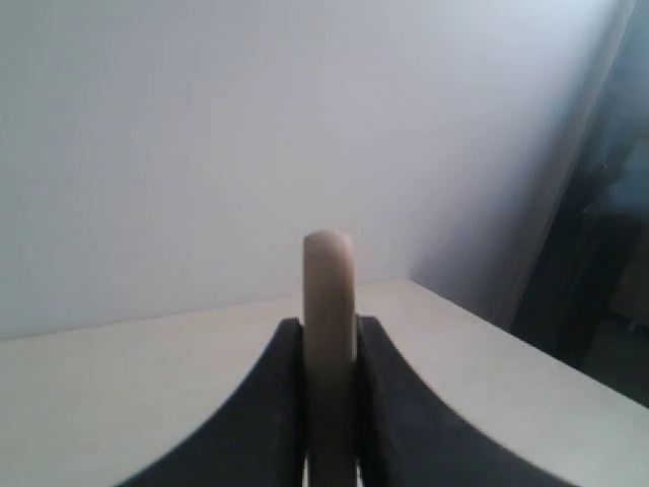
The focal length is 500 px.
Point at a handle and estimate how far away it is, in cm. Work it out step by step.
Location: (330, 335)
Edge pixels: (303, 358), (356, 358)
Size in pixels = 356 − 303 = 53 px
Real size ≈ 1.0 cm
Distance from the camera = focal length × real size ÷ size in pixels = 500 × 1.0 ÷ 53 = 9.4 cm
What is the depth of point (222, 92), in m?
0.512
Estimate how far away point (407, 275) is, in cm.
94.4
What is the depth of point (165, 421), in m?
0.408
